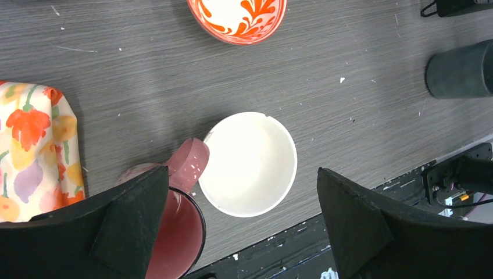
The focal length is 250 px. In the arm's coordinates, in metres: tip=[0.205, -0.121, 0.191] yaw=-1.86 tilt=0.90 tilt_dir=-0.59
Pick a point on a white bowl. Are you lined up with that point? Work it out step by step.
White bowl: at (247, 178)
Going straight down, the gripper lands at: (213, 159)
Error right in the picture ≈ 0.063 m
Error up in the picture ≈ -0.033 m
Picture right, in the arm's axes = (cos(yaw), sin(yaw)) = (cos(-1.86), sin(-1.86)) = (-0.285, -0.958)
Picture up, in the arm's axes = (-sin(yaw), cos(yaw)) = (0.958, -0.285)
Move = error right × picture right + error up × picture up = 0.063 × (-0.285, -0.958) + (-0.033) × (0.958, -0.285) = (-0.050, -0.051) m
Goal = tip + move = (0.205, -0.121) + (-0.050, -0.051) = (0.155, -0.172) m
Length of the move = √((-0.050)² + (-0.051)²) = 0.071 m
Lined up (within 0.02 m)? 0.071 ≥ 0.02, so no
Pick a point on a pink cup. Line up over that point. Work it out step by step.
Pink cup: at (180, 240)
Going straight down, the gripper lands at: (213, 159)
Error right in the picture ≈ -0.026 m
Error up in the picture ≈ -0.075 m
Picture right, in the arm's axes = (cos(yaw), sin(yaw)) = (cos(-1.86), sin(-1.86)) = (-0.285, -0.958)
Picture up, in the arm's axes = (-sin(yaw), cos(yaw)) = (0.958, -0.285)
Move = error right × picture right + error up × picture up = -0.026 × (-0.285, -0.958) + (-0.075) × (0.958, -0.285) = (-0.064, 0.046) m
Goal = tip + move = (0.205, -0.121) + (-0.064, 0.046) = (0.141, -0.075) m
Length of the move = √((-0.064)² + 0.046²) = 0.079 m
Lined up to begin with (within 0.02 m)? 0.079 ≥ 0.02, so no
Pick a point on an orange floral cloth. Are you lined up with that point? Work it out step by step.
Orange floral cloth: at (42, 184)
Going straight down, the gripper lands at: (213, 159)
Error right in the picture ≈ -0.144 m
Error up in the picture ≈ -0.024 m
Picture right, in the arm's axes = (cos(yaw), sin(yaw)) = (cos(-1.86), sin(-1.86)) = (-0.285, -0.958)
Picture up, in the arm's axes = (-sin(yaw), cos(yaw)) = (0.958, -0.285)
Move = error right × picture right + error up × picture up = -0.144 × (-0.285, -0.958) + (-0.024) × (0.958, -0.285) = (0.018, 0.145) m
Goal = tip + move = (0.205, -0.121) + (0.018, 0.145) = (0.223, 0.024) m
Length of the move = √(0.018² + 0.145²) = 0.146 m
Lined up (within 0.02 m)? 0.146 ≥ 0.02, so no
